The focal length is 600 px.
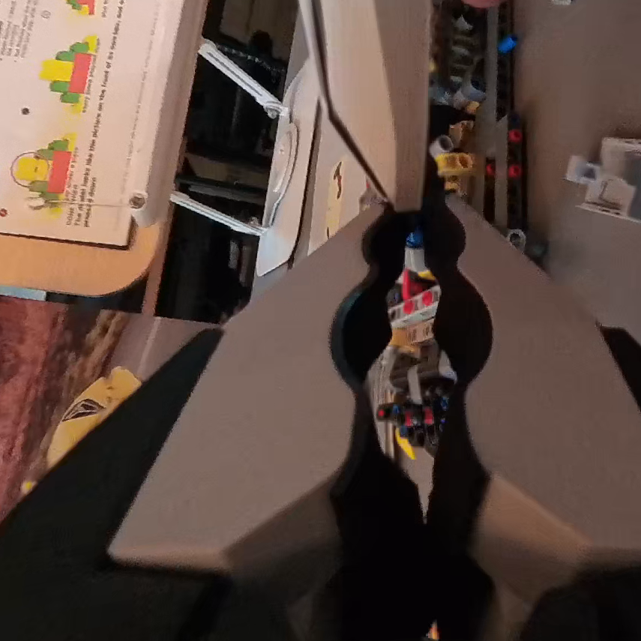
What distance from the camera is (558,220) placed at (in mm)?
202

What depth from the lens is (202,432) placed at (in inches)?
3.28

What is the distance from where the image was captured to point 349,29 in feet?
0.327

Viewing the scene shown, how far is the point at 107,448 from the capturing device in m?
0.083

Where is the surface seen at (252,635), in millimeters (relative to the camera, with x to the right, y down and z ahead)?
(-5, 29, 61)

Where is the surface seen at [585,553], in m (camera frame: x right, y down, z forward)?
(0.029, 0.025, 0.063)

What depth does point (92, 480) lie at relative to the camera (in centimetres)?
7.9

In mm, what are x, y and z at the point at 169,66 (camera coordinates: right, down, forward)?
(-117, -209, 502)

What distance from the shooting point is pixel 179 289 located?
1940 mm

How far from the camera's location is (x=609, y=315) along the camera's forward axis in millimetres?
172

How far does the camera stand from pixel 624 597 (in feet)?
0.193

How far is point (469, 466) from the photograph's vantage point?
0.073 meters
